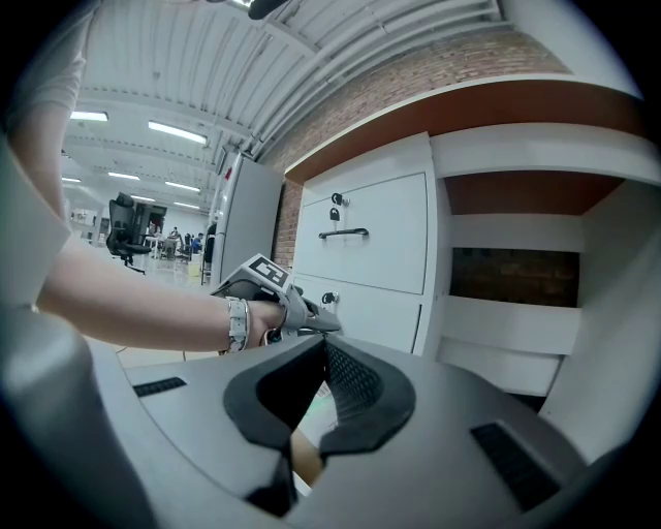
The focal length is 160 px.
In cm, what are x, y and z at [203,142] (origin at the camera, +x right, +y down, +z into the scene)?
(-227.7, -216.3, 197.2)

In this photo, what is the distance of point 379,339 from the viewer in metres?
0.22

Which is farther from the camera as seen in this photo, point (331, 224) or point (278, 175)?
point (278, 175)

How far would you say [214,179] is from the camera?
370.7 centimetres

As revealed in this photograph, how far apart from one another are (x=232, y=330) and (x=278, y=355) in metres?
0.08

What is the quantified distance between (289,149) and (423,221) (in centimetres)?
228.1

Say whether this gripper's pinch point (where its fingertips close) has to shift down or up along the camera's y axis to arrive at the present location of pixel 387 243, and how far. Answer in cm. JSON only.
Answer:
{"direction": "up", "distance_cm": 7.9}

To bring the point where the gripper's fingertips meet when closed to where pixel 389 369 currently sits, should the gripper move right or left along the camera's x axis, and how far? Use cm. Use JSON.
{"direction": "right", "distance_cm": 3.6}

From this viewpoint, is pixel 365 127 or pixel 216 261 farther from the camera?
pixel 216 261

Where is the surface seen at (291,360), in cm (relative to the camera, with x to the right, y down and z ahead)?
(-2.0, 5.3, 7.4)

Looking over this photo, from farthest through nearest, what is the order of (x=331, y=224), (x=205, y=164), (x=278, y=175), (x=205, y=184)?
(x=205, y=184) → (x=205, y=164) → (x=278, y=175) → (x=331, y=224)

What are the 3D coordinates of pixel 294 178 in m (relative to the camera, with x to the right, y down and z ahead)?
(-0.093, -0.227, 0.397)

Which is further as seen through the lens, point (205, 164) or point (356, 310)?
point (205, 164)

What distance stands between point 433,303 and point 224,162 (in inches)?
171.10

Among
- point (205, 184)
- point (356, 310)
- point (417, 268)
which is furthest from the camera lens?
point (205, 184)

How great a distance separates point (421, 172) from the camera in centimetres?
19.2

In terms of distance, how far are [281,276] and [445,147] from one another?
1.045 ft

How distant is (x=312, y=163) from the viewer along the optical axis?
0.33 m

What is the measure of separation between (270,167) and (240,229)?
1492 mm

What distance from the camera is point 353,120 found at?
1.04 m

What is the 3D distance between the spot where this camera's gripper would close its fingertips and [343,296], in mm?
174

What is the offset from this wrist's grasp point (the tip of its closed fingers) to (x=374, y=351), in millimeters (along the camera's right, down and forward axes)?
(34, 1, -24)

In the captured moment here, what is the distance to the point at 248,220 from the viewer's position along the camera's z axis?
4.698 feet

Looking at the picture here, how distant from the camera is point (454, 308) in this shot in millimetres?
436

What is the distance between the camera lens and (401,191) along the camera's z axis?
214mm

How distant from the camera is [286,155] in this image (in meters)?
1.86

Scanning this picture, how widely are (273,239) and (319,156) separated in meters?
1.59
